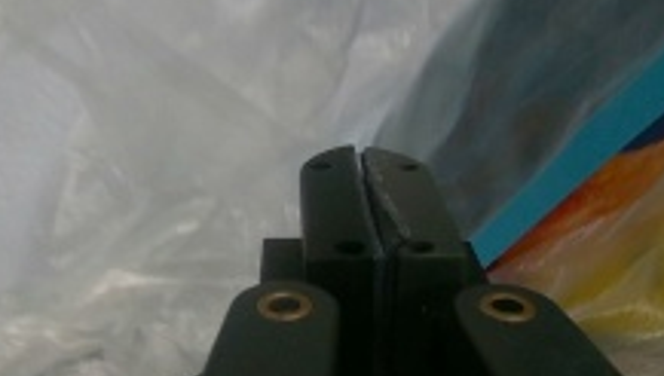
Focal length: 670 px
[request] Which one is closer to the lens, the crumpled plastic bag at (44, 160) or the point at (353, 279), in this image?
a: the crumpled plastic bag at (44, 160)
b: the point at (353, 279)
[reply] b
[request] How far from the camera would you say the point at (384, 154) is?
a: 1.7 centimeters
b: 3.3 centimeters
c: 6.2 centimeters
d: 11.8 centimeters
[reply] d
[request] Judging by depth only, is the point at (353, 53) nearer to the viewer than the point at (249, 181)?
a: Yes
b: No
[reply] b
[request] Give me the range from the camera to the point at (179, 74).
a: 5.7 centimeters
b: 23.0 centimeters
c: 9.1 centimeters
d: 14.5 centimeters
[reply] b
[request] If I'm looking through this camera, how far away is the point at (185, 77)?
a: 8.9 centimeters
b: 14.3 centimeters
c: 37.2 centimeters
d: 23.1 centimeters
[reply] d
